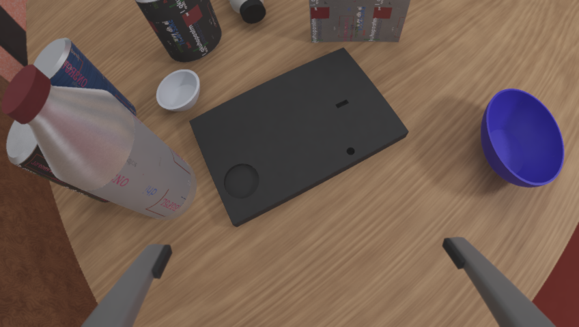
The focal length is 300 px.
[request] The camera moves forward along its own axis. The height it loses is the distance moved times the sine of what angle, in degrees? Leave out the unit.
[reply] 70
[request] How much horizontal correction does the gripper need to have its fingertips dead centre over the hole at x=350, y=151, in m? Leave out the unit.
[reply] 0.101
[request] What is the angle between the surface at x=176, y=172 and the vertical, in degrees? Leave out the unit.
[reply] 0
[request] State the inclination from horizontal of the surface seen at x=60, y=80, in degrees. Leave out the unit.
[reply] 90
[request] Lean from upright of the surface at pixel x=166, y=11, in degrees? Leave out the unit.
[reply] 0
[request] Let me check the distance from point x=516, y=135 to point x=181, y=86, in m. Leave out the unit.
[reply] 0.383
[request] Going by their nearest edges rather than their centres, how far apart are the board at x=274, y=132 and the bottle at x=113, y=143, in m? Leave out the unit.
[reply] 0.017
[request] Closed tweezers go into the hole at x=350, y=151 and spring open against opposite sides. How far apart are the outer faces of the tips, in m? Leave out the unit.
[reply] 0.008
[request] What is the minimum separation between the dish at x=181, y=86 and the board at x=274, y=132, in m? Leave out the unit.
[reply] 0.016
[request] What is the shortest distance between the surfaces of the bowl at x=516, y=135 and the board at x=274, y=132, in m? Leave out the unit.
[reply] 0.072
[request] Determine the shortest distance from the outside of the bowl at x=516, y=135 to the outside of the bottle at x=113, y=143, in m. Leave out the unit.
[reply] 0.273
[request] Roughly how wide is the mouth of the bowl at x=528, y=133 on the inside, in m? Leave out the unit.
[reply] 0.097
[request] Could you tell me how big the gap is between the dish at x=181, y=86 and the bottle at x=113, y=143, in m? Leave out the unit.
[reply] 0.045
